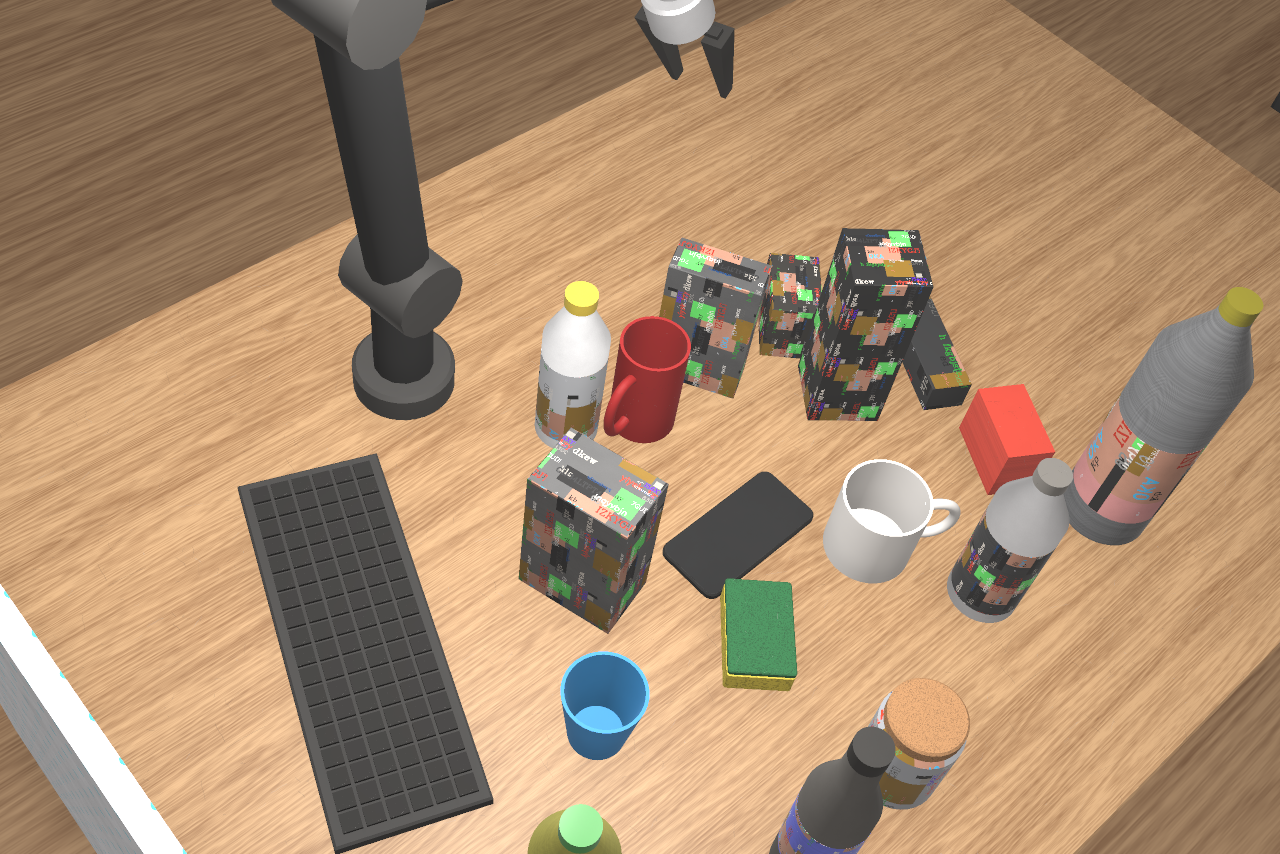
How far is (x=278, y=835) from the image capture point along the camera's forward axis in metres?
1.11

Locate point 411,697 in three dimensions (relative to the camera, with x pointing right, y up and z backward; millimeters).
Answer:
(-191, -227, -1178)

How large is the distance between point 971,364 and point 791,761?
0.51 metres

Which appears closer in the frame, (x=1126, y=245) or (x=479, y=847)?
(x=479, y=847)

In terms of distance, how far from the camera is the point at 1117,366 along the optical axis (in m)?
1.51

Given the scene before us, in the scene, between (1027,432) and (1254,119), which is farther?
(1254,119)

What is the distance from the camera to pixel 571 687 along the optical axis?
116.1cm

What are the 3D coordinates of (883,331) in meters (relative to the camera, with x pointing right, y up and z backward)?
(0.228, 0.089, -1.315)

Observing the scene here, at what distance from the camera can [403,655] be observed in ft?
3.94

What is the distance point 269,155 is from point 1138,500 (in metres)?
1.65

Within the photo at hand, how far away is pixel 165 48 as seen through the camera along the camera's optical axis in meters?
2.54

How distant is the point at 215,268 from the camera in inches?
88.61

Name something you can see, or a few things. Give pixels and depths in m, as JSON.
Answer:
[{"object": "bottle", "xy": [572, 367], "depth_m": 1.263}, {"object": "box", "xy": [789, 304], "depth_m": 1.414}]

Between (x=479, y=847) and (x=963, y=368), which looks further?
(x=963, y=368)

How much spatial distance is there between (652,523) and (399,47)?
434mm

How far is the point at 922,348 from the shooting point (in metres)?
1.45

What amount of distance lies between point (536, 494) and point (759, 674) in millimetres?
252

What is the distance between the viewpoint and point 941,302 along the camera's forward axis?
60.69 inches
